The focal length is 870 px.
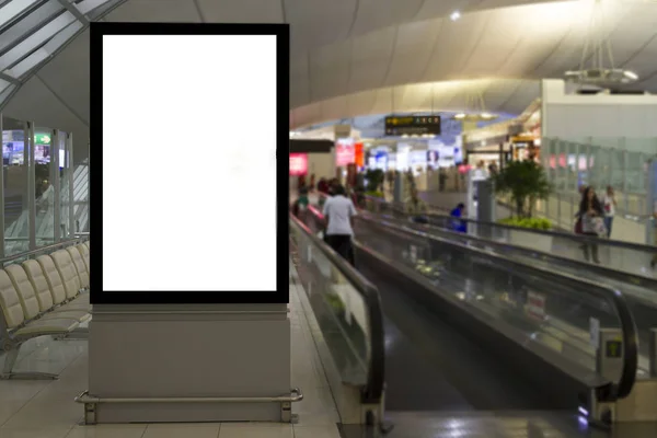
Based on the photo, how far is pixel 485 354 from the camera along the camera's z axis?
962cm

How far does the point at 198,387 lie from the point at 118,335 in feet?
2.07

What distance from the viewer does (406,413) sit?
6.71m

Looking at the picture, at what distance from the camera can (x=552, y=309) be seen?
8.67 meters

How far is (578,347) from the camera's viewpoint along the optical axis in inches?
282

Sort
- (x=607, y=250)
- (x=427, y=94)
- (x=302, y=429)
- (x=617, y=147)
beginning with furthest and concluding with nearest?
(x=427, y=94), (x=617, y=147), (x=607, y=250), (x=302, y=429)

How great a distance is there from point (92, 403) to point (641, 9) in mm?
29392

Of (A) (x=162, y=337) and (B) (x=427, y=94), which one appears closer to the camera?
(A) (x=162, y=337)

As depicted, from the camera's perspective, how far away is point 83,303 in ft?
27.5

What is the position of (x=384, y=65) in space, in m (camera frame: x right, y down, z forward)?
(2.37, -6.46, 36.62)

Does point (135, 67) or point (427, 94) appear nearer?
point (135, 67)

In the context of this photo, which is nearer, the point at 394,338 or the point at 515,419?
the point at 515,419

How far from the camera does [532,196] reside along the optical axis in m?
24.8

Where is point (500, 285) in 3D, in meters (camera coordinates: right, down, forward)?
(2.14, 0.82, 10.81)

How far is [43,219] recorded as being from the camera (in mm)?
11031

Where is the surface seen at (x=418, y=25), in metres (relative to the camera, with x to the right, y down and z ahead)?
(3.36, -7.20, 32.47)

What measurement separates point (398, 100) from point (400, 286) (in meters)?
40.4

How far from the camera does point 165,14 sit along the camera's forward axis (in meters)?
16.5

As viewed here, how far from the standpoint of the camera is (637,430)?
6.10m

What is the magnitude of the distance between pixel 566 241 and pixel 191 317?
1076 centimetres

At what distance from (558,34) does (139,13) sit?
22995 mm

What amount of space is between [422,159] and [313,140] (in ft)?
35.7

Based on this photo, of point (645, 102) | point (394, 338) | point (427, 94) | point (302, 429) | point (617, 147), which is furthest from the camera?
point (427, 94)
